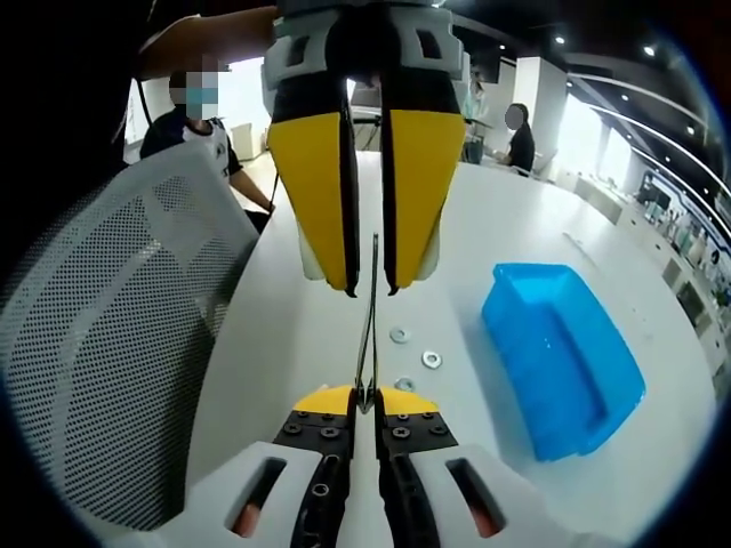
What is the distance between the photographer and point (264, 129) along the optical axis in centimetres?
346.6

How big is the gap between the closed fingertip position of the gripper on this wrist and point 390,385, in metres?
0.04

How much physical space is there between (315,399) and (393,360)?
3.53 inches

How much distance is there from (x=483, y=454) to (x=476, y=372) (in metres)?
0.13

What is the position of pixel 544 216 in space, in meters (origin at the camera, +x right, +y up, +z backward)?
(0.407, 0.146, -0.437)

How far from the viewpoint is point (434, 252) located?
56 millimetres

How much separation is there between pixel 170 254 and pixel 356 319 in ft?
0.60

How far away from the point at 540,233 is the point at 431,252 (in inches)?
17.38

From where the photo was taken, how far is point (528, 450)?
111 mm

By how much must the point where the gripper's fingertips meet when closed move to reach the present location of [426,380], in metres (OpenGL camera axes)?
(0.038, -0.011, -0.034)

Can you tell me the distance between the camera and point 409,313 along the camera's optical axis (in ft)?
0.68

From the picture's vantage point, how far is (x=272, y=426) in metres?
0.13

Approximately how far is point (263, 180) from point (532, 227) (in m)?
2.88

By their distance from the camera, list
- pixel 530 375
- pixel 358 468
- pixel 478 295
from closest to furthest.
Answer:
pixel 358 468 → pixel 530 375 → pixel 478 295

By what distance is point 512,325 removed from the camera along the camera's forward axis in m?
0.16

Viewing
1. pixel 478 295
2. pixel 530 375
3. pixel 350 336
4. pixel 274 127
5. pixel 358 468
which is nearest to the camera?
pixel 274 127

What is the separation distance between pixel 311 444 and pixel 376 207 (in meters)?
0.35

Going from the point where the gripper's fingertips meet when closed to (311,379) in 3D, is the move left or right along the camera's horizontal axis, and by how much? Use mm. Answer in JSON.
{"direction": "left", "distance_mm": 44}

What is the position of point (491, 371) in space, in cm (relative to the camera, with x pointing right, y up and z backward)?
(9.8, -7.3, -16.4)

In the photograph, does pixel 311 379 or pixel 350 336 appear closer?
pixel 311 379

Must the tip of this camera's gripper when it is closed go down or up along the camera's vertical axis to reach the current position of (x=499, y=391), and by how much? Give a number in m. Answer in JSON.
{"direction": "down", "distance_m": 0.024}

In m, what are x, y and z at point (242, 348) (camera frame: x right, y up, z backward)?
(-0.099, -0.055, -0.168)

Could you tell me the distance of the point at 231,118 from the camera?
3044mm

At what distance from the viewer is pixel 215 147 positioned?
59.3 cm

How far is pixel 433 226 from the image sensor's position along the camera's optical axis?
2.10 inches

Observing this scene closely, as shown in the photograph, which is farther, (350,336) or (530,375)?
(350,336)
